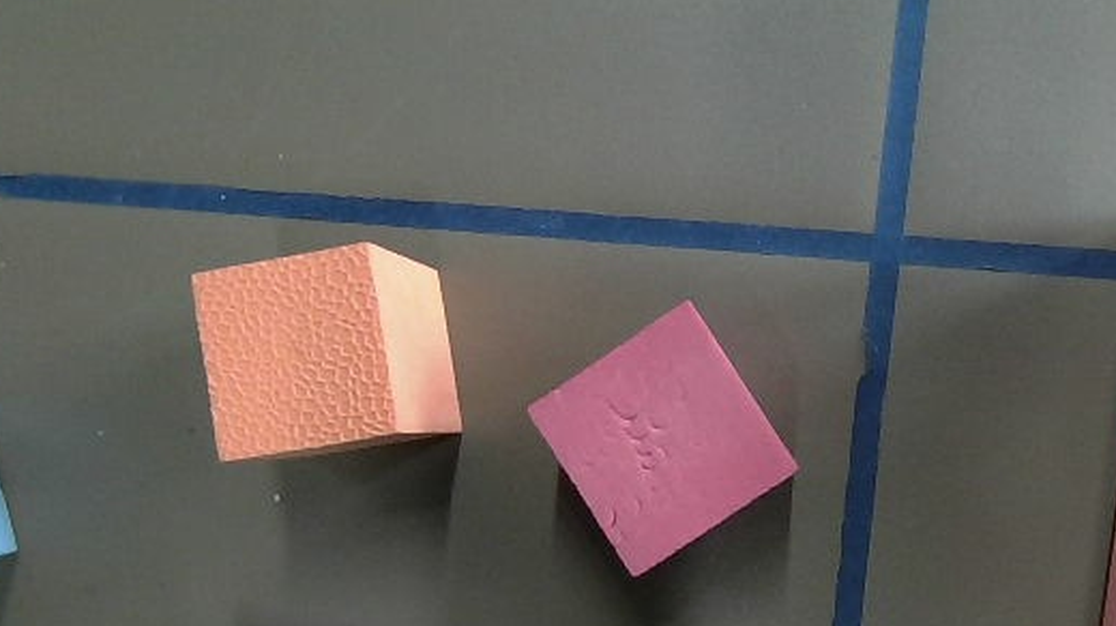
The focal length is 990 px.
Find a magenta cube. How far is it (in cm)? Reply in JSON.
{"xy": [662, 436], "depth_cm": 29.7}
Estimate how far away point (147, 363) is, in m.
0.377
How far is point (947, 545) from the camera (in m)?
0.344
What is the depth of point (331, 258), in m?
0.305
